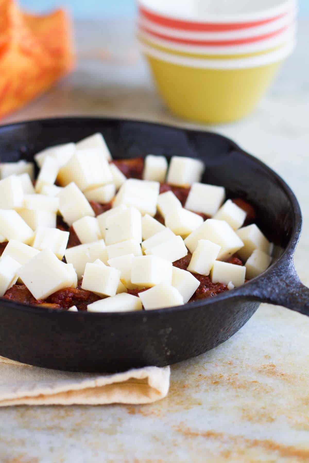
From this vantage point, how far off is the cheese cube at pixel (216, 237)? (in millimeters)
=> 428 millimeters.
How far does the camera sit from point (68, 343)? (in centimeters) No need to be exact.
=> 37 centimeters.
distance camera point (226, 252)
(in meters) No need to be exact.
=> 0.43 meters.
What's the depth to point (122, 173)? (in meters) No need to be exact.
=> 0.50 meters.
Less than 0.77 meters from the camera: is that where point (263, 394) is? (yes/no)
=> Yes.
